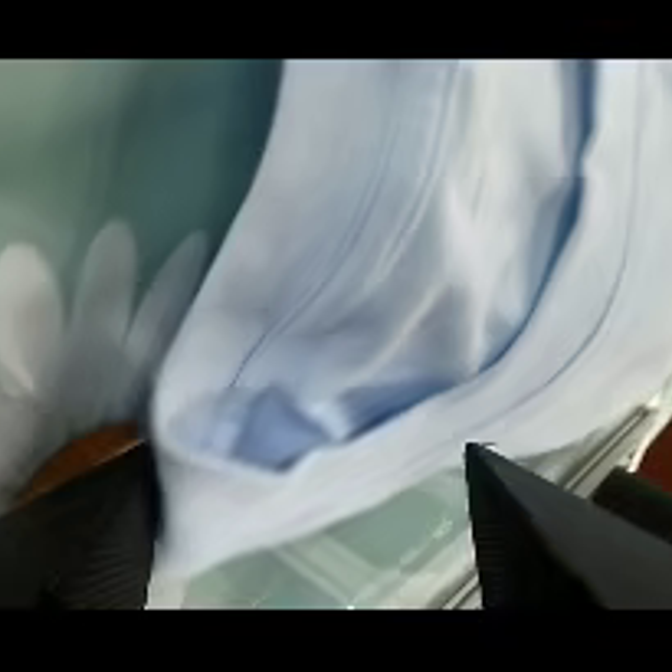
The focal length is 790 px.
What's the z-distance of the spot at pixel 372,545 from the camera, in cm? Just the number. 28.7
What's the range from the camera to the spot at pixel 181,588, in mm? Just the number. 201
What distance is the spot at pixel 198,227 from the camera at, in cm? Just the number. 15.1
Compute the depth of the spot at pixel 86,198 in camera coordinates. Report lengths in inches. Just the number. 5.1
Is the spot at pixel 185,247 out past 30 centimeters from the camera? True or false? false
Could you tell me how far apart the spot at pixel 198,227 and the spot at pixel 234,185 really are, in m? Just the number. 0.011
